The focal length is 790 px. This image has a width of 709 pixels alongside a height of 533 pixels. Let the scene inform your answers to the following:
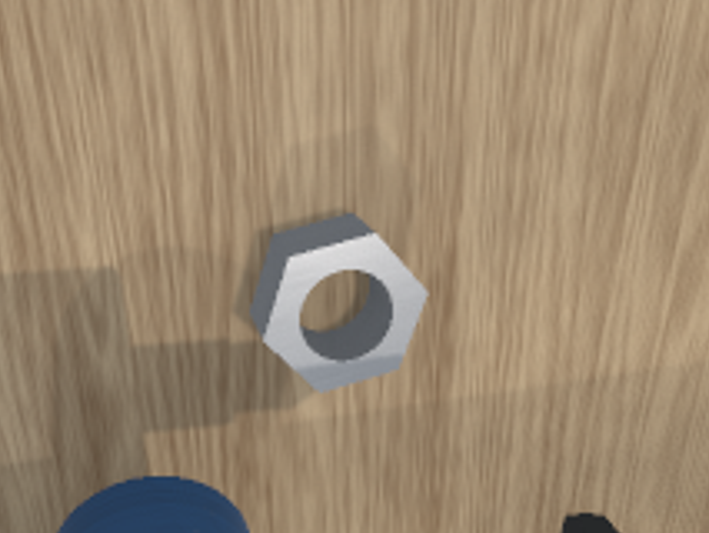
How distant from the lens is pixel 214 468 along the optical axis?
0.188 metres

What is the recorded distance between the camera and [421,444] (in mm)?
204

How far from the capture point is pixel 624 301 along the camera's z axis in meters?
0.208

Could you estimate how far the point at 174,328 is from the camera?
6.89 inches

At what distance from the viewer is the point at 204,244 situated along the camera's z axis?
17.1 centimetres

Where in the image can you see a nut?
(361, 334)

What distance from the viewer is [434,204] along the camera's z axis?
0.184 meters

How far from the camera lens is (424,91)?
0.576 feet
